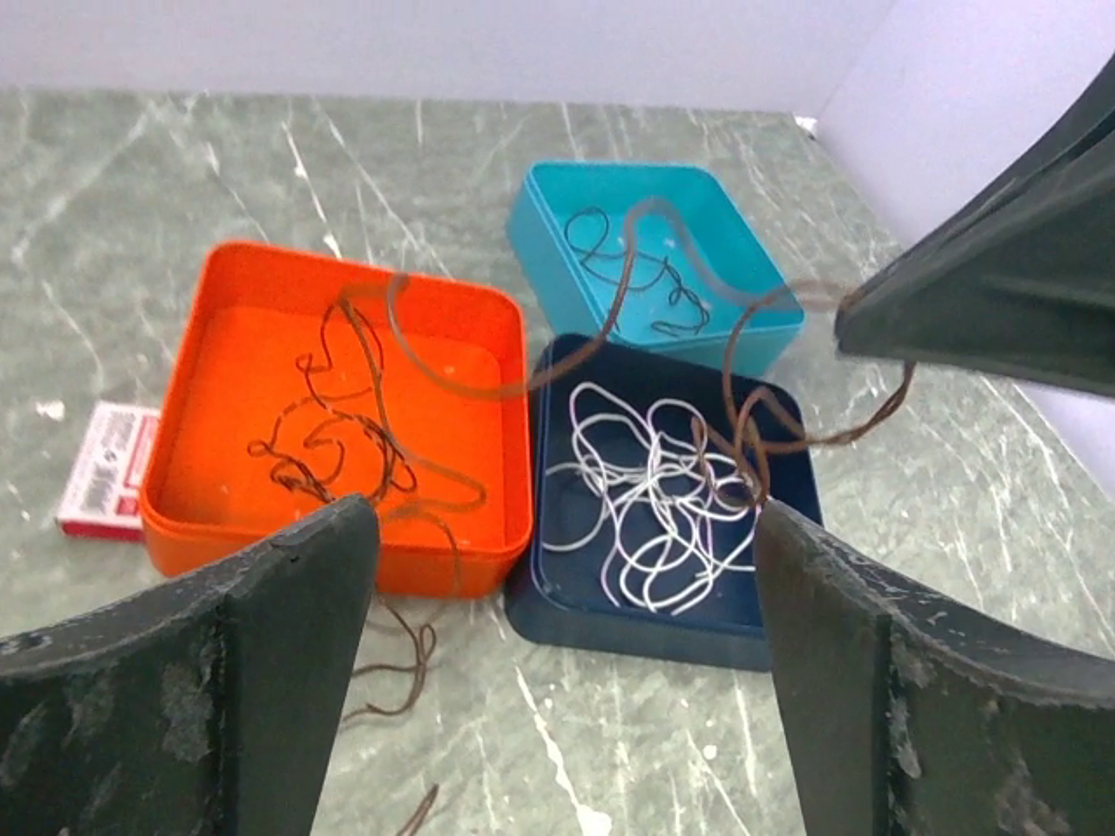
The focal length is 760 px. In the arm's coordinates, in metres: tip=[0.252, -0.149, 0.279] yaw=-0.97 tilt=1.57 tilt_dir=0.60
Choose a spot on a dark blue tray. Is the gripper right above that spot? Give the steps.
Dark blue tray: at (561, 613)
Where the gripper would land: (377, 800)
Offset right in the picture ≈ 0.072 m
Offset up in the picture ≈ 0.083 m
Picture right, in the arm's axes = (cos(yaw), sin(yaw)) = (cos(-0.97), sin(-0.97)) = (0.565, -0.825)
Picture up, in the arm's axes = (-sin(yaw), cos(yaw)) = (0.825, 0.565)
Move = offset right × picture right + offset up × picture up = 0.072 × (0.565, -0.825) + 0.083 × (0.825, 0.565) = (0.109, -0.013) m
New position = tip + move = (0.252, -0.149) + (0.109, -0.013) = (0.361, -0.162) m
Length of the move = √(0.109² + (-0.013)²) = 0.110 m
Lined up (within 0.02 m)? 0.110 ≥ 0.02, so no
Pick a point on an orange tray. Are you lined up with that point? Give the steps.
Orange tray: at (213, 500)
Where the gripper would land: (377, 800)
Offset right in the picture ≈ -0.110 m
Offset up in the picture ≈ 0.133 m
Picture right, in the arm's axes = (cos(yaw), sin(yaw)) = (cos(-0.97), sin(-0.97)) = (0.565, -0.825)
Picture up, in the arm's axes = (-sin(yaw), cos(yaw)) = (0.825, 0.565)
Move = offset right × picture right + offset up × picture up = -0.110 × (0.565, -0.825) + 0.133 × (0.825, 0.565) = (0.048, 0.166) m
New position = tip + move = (0.252, -0.149) + (0.048, 0.166) = (0.300, 0.017) m
Length of the move = √(0.048² + 0.166²) = 0.173 m
Lined up (within 0.02 m)? 0.173 ≥ 0.02, so no
